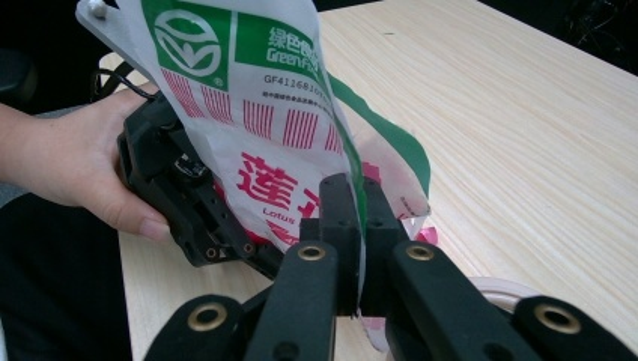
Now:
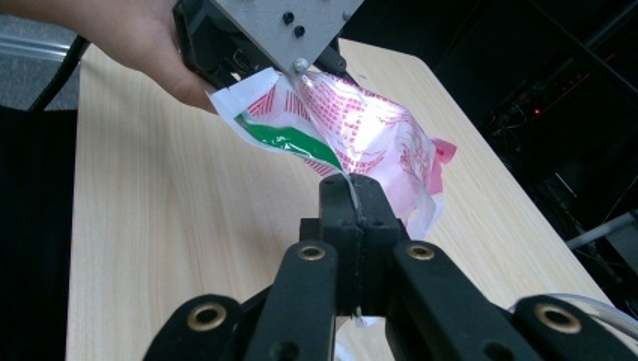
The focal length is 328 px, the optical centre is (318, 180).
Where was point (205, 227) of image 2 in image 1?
hidden
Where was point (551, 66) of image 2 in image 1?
out of view
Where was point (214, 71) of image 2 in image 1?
moved
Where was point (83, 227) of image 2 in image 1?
[136, 286]
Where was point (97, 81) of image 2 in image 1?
hidden
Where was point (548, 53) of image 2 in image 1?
out of view
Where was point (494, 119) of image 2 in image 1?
[572, 26]
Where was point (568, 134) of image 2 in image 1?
out of view
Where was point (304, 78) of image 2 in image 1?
moved
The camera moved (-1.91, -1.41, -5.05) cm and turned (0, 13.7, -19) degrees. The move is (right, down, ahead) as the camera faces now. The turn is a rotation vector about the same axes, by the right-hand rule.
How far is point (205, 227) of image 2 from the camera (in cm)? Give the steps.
Match in image 1: hidden, so can't triangulate
Depth ~ 27.1 cm
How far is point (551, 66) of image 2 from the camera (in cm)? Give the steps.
Match in image 1: out of view, so can't triangulate
Depth ~ 172.2 cm
